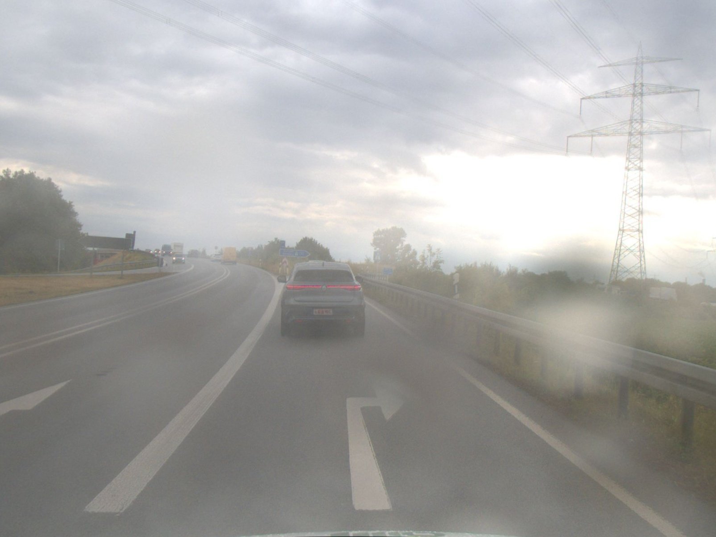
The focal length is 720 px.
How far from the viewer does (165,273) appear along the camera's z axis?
58391 mm

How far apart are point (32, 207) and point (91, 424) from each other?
74015 mm

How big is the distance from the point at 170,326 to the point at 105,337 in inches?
96.1

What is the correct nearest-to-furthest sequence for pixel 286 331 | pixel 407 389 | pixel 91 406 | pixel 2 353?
pixel 91 406 < pixel 407 389 < pixel 2 353 < pixel 286 331

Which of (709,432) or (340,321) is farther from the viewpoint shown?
(340,321)

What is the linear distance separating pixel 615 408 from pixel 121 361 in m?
7.16

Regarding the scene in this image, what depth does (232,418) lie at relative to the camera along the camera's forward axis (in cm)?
706

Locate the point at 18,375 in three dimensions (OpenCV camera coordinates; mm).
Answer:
(-4425, 1331, 9367)

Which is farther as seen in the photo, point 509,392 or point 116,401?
point 509,392

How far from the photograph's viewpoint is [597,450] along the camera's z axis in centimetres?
599

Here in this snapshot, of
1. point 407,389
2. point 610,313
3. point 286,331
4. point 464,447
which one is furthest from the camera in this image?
point 610,313

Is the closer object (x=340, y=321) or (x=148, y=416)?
(x=148, y=416)

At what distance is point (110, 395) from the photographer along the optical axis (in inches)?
319

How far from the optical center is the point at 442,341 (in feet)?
46.0

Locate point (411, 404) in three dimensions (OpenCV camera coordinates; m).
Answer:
(0.58, 1.41, 7.88)

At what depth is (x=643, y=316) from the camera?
48.0ft

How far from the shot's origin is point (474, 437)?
6.42 meters

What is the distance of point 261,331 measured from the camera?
51.3 feet

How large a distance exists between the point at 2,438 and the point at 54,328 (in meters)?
10.4

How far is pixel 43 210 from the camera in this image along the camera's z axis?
7678 cm

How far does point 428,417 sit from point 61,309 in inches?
666

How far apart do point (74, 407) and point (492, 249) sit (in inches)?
429

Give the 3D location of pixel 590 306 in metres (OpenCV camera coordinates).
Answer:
(4.65, 0.73, 14.53)
